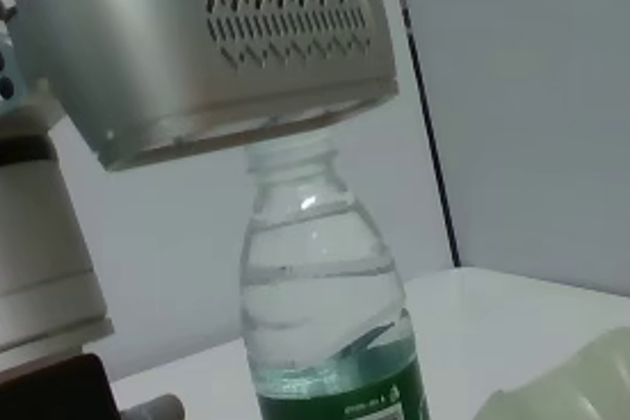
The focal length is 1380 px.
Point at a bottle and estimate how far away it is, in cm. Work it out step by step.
Pixel: (325, 318)
Edges: (258, 394), (416, 362)
Size in the image = √((416 - 258)² + (394 - 362)²) = 161 px
Real size ≈ 5.7 cm
Distance = focal length · real size / size in the image = 1380 · 5.7 / 161 = 48.9 cm
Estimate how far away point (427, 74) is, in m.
0.953
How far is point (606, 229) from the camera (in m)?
0.816
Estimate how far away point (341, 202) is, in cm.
49.3
